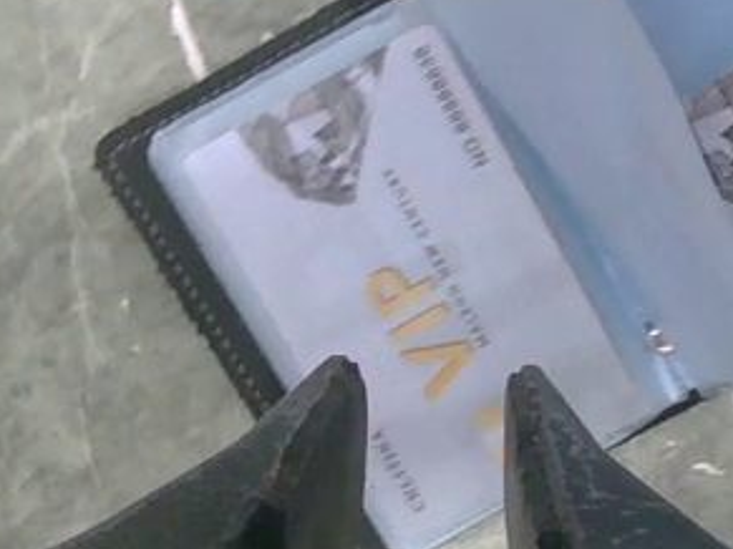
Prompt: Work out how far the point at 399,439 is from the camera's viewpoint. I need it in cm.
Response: 21.1 centimetres

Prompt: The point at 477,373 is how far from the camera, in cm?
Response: 20.8 centimetres

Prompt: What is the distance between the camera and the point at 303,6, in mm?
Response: 213 millimetres

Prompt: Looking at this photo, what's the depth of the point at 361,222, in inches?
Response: 8.1 inches

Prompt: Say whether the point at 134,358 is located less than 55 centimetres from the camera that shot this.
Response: Yes

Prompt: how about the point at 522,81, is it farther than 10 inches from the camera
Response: No

